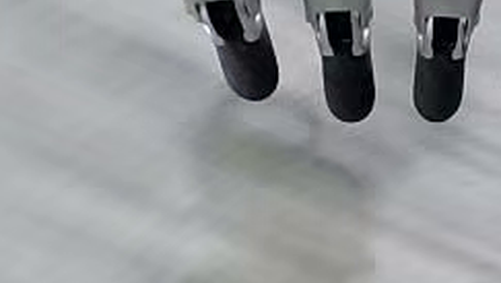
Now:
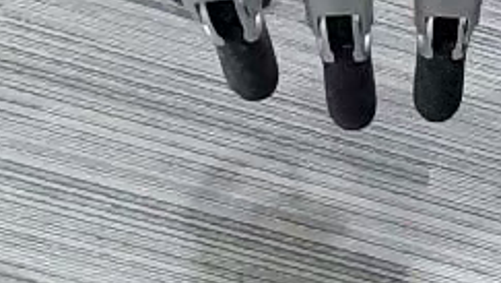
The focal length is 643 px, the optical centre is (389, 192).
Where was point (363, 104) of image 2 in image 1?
on the gripper
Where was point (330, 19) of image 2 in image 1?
on the gripper
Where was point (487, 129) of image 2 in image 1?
out of view
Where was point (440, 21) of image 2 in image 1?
on the gripper
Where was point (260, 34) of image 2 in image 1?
on the gripper
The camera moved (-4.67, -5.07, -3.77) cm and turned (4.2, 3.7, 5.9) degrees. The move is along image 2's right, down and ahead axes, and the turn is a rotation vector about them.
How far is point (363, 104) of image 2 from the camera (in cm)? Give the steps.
In image 1: it moves with the camera, so can't triangulate
Depth ≈ 22.3 cm
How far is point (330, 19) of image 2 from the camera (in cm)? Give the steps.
In image 1: it moves with the camera, so can't triangulate
Depth ≈ 17.0 cm
